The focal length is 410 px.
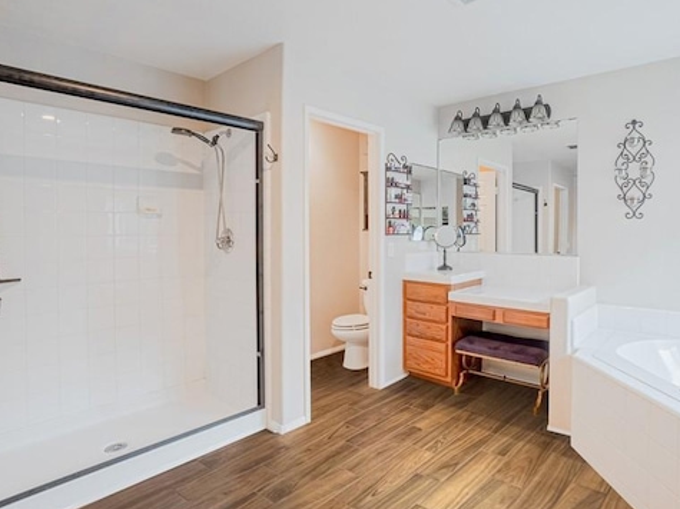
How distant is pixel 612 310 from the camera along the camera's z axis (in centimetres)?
281

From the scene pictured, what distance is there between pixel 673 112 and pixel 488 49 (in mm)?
1321

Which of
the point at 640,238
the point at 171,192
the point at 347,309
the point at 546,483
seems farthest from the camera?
the point at 347,309

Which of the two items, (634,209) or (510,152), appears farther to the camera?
(510,152)

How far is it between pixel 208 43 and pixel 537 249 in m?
2.81

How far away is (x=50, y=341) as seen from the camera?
9.22 ft

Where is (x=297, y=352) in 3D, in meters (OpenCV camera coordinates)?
(-0.26, 0.64, 2.79)

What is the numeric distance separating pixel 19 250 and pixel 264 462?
1.90 metres

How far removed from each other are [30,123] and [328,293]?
2701 mm

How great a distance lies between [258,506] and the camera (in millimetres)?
2071

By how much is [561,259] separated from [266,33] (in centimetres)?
263

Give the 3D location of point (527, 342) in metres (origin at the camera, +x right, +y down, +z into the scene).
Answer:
(1.51, 0.70, 3.19)

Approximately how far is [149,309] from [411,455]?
211 cm

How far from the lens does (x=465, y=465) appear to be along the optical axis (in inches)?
90.3

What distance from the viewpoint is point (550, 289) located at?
3.14 meters

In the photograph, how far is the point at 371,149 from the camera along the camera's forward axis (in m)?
3.35

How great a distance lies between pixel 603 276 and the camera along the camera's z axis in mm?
2863

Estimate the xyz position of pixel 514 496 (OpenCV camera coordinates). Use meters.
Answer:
(0.87, 1.19, 2.00)

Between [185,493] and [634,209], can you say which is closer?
[185,493]

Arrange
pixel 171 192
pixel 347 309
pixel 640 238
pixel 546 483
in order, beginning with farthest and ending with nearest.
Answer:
1. pixel 347 309
2. pixel 171 192
3. pixel 640 238
4. pixel 546 483

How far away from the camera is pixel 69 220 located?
9.33 ft

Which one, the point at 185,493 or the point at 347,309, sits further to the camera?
the point at 347,309

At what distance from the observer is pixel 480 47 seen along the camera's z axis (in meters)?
2.53
